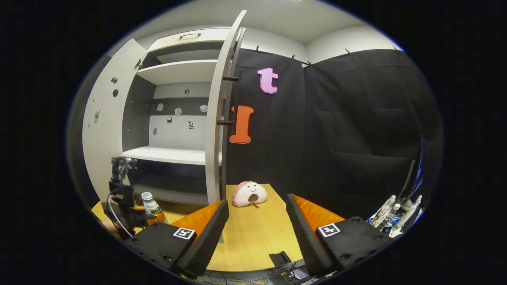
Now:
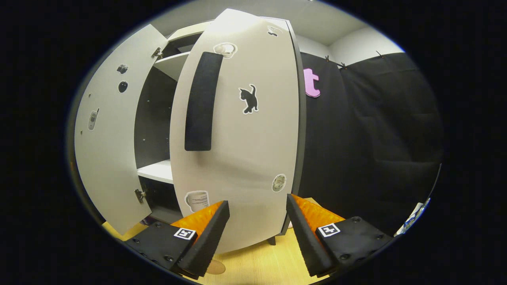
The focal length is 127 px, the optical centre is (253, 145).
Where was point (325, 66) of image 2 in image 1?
[289, 65]
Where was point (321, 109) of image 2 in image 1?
[276, 104]
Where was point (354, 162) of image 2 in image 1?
[308, 152]
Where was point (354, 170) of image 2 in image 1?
[309, 160]
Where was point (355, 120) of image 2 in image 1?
[311, 115]
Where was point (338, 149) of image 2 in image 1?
[291, 140]
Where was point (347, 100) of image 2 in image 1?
[306, 96]
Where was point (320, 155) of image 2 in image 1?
[272, 144]
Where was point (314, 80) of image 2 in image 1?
[273, 79]
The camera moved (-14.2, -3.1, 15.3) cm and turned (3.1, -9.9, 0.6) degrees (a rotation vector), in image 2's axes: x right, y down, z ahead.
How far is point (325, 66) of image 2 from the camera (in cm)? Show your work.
Match in image 1: (289, 65)
Lens distortion: too large to triangulate
Estimated depth ≈ 77.6 cm
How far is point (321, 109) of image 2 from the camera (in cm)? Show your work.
Match in image 1: (276, 104)
Lens distortion: too large to triangulate
Estimated depth ≈ 76.9 cm
